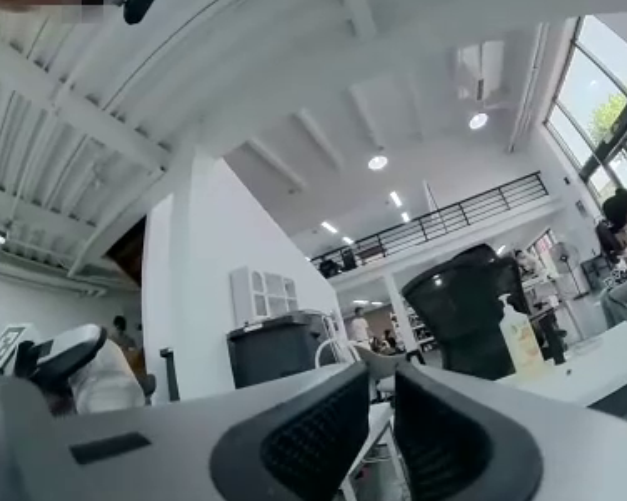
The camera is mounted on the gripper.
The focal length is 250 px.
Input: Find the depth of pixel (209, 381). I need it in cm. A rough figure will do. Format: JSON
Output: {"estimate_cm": 128}
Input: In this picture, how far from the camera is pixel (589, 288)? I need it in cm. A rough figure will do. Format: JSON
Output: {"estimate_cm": 344}
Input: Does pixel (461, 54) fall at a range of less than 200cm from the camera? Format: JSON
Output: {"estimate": false}
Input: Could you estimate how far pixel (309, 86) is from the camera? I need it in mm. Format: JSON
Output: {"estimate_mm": 1502}
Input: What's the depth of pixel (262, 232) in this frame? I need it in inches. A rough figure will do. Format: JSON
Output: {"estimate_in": 153}
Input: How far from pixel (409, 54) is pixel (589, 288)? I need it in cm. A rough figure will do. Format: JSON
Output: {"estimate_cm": 624}
